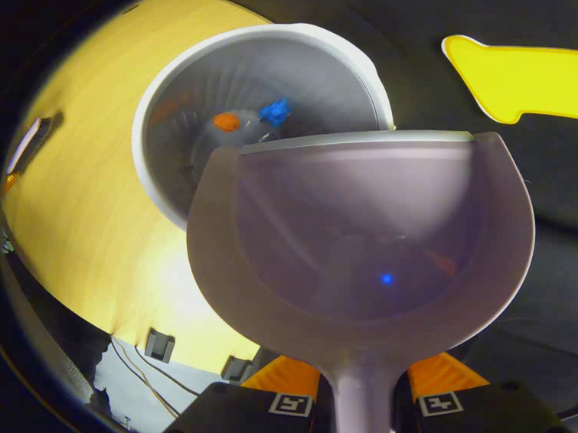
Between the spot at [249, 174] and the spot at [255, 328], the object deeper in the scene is the spot at [249, 174].
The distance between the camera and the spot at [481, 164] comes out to 12.5 cm.
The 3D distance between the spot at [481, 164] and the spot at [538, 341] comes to 50.5 cm.
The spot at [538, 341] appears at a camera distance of 23.2 cm.
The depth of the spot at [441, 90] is 24.5 cm.
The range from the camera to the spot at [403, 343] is 10.2 cm.
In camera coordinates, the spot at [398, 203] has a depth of 15.6 cm.
